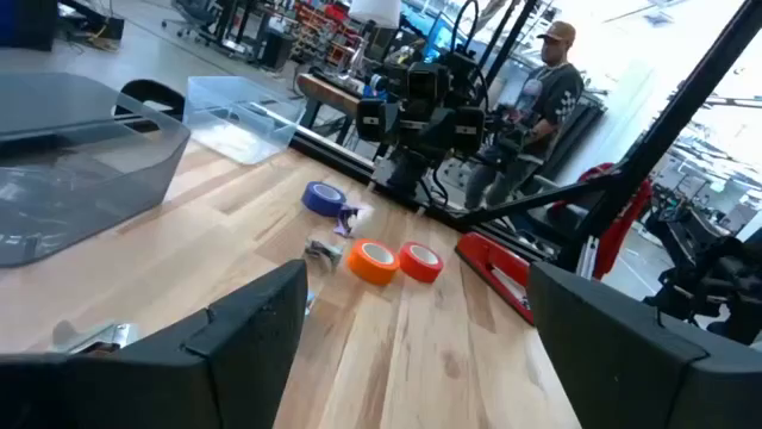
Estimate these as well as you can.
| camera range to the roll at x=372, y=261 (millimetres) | 456 |
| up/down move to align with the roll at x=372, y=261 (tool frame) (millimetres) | down by 149 |
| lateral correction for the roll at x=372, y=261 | left |
